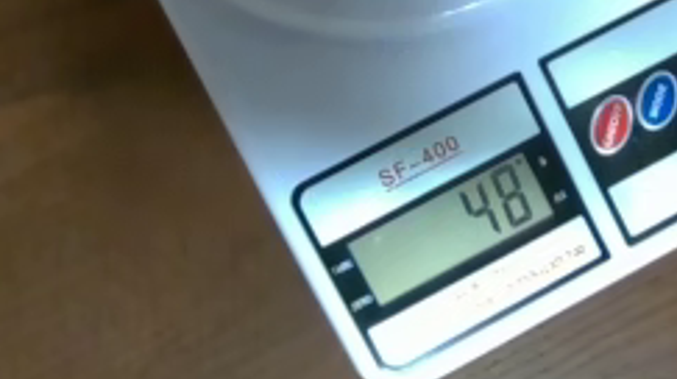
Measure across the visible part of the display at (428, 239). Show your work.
Physical size ≈ 5.2 cm
Opposite edges: (362, 275), (539, 181)
Size in the image = sqrt((539 - 362)^2 + (275 - 181)^2) = 200 px
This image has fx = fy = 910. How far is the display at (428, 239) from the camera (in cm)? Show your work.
Depth = focal length * physical size / size in the image = 910 * 5.2 / 200 = 23.7 cm
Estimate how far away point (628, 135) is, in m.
0.242
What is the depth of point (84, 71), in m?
0.249
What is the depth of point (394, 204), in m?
0.234
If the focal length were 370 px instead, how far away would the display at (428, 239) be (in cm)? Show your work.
Depth = focal length * physical size / size in the image = 370 * 5.2 / 200 = 9.6 cm
